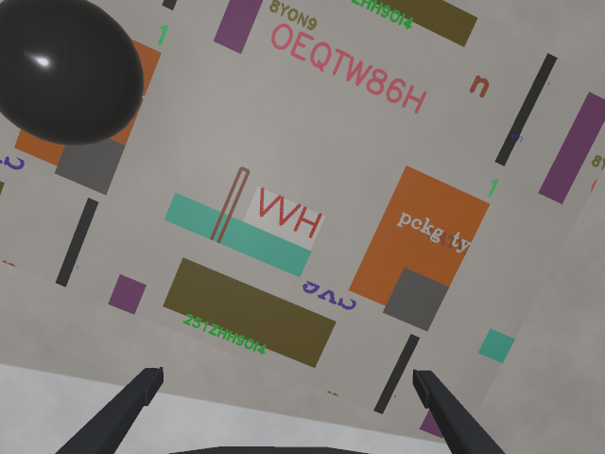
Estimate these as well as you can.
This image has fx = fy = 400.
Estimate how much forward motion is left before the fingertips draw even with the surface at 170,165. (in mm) ~115 millimeters
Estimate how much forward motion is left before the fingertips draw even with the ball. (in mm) ~46 millimeters
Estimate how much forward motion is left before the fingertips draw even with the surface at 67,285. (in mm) ~111 millimeters
